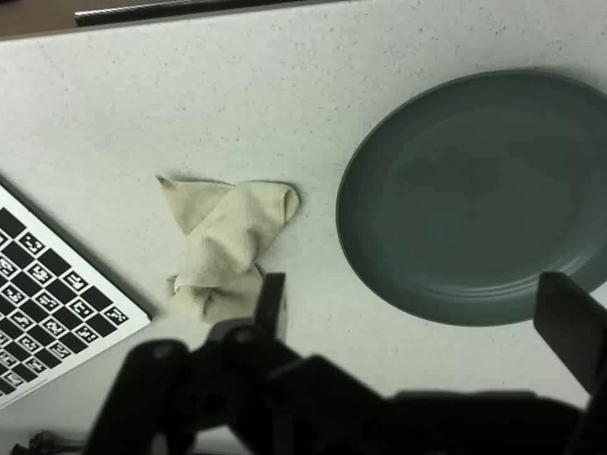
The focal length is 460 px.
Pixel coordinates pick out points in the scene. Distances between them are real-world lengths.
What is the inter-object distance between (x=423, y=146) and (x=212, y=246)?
0.212 metres

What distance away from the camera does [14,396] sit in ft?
2.293

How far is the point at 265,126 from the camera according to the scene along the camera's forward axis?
1.332 feet

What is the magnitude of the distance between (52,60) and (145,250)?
20.3 cm

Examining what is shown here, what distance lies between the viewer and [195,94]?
15.74 inches

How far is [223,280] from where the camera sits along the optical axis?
17.41 inches

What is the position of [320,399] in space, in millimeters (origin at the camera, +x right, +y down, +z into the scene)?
(3, 32, 86)

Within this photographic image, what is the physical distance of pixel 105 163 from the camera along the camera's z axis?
456 millimetres

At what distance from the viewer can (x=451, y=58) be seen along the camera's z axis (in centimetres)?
34.9

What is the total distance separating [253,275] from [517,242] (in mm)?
261

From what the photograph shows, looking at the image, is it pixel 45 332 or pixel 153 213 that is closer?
pixel 153 213

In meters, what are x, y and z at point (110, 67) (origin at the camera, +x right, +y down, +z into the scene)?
(-0.163, -0.135, 0.398)

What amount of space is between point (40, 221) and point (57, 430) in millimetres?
435

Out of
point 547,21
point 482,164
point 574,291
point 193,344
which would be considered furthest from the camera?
point 193,344

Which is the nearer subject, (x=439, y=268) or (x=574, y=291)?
(x=574, y=291)

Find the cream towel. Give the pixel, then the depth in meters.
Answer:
(222, 237), 0.445 meters

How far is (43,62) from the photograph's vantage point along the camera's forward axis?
405 mm

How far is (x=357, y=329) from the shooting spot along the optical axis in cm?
53.0
